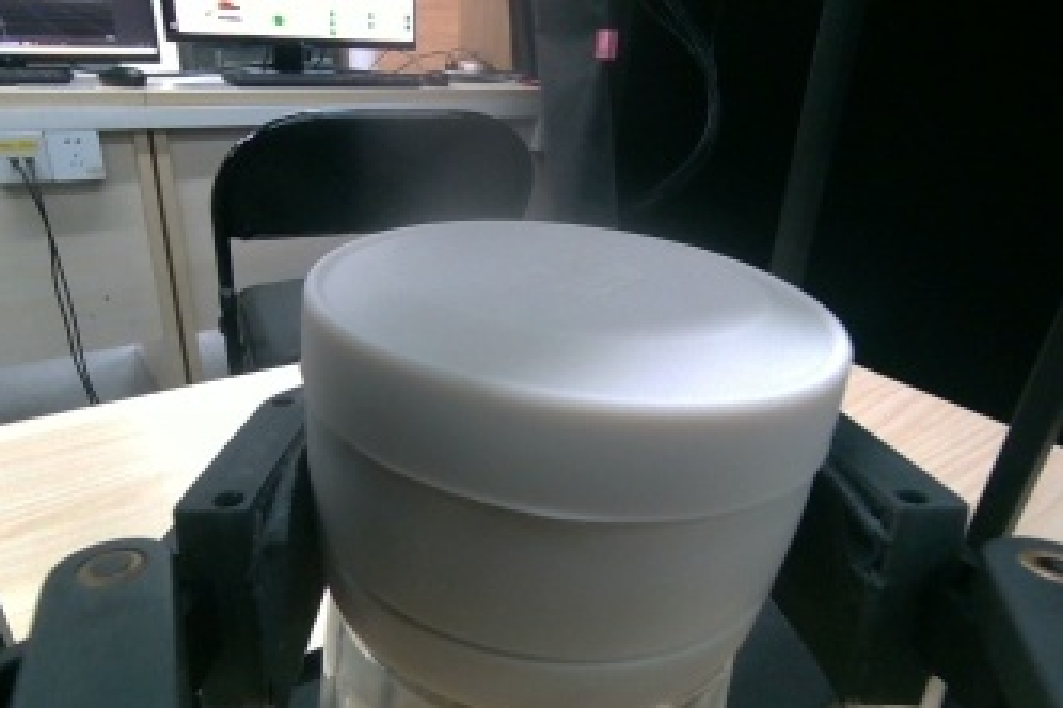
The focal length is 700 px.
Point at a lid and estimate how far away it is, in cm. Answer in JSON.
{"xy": [577, 418], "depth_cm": 5.7}
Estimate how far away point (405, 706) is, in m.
0.079
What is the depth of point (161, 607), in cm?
6.2
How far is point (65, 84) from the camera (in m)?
1.380
